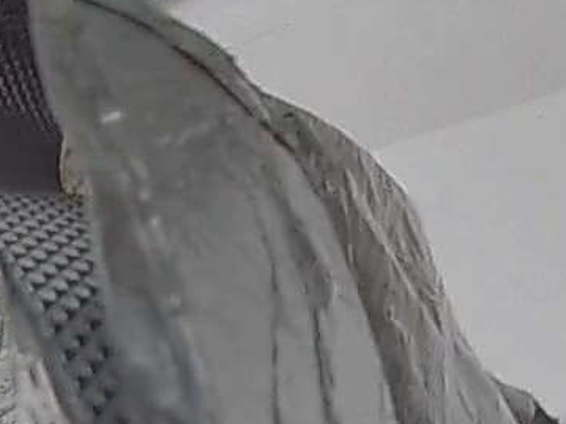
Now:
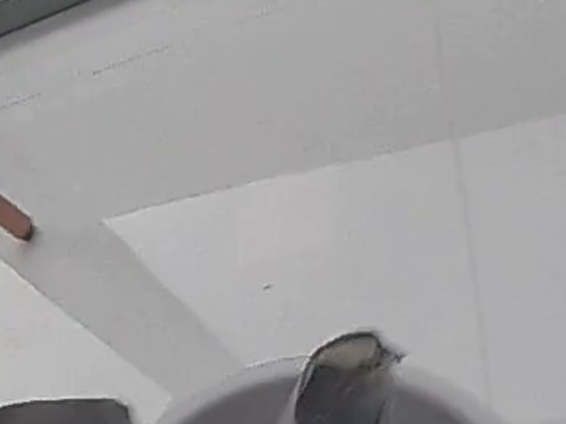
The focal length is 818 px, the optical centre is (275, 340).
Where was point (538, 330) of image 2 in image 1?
out of view
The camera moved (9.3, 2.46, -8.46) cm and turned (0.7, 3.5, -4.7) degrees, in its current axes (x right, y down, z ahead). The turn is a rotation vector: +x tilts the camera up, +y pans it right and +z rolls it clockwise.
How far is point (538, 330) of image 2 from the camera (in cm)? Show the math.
Match in image 1: out of view, so can't triangulate
Depth by eye ≈ 55.3 cm
